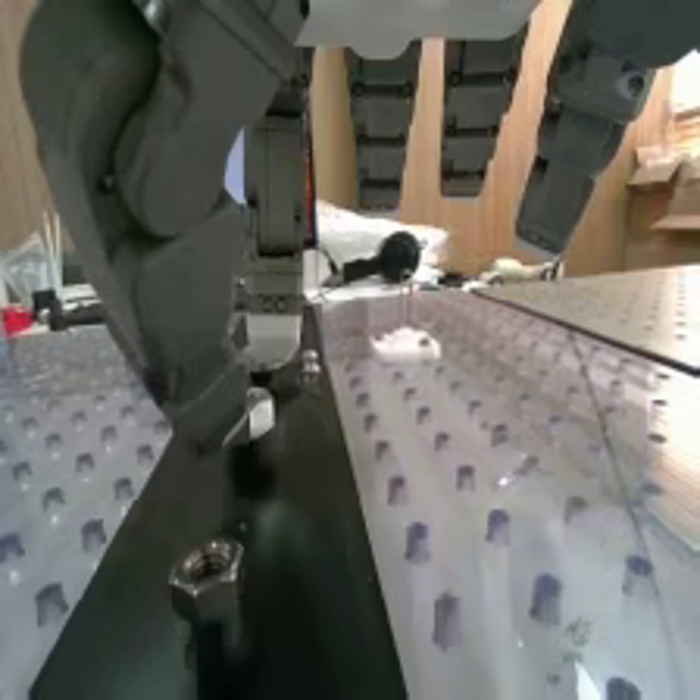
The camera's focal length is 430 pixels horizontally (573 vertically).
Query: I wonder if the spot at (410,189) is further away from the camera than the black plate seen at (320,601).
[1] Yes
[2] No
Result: [1] Yes
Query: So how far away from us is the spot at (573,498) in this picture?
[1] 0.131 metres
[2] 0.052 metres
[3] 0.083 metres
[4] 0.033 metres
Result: [1] 0.131 metres
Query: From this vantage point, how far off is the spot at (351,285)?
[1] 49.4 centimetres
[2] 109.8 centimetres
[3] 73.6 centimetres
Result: [2] 109.8 centimetres
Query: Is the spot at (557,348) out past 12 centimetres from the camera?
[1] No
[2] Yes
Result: [2] Yes
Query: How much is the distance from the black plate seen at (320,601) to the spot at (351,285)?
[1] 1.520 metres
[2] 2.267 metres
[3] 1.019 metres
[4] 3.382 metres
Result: [3] 1.019 metres
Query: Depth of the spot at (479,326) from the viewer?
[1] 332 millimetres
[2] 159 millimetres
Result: [1] 332 millimetres
